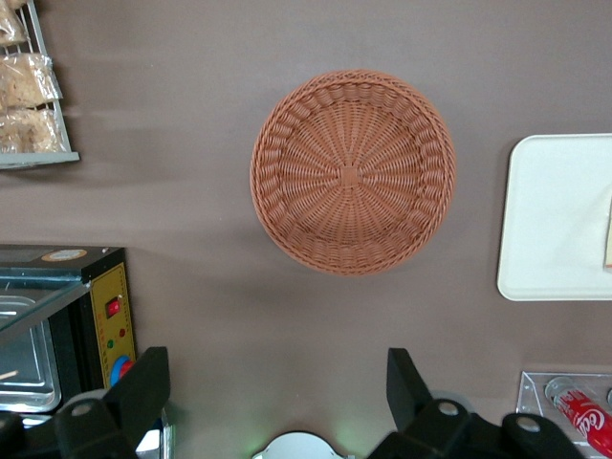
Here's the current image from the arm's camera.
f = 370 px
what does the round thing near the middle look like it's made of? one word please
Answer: wicker
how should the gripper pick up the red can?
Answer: close the jaws gently around its sides so it doesn't get dented.
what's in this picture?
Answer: a grey surface seen from above with a round woven basket, a white tray, a black and yellow appliance, some bagged food on a rack and a red drink can, with dark gripper parts along the bottom edge.
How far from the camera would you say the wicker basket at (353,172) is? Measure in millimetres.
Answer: Approx. 568 mm
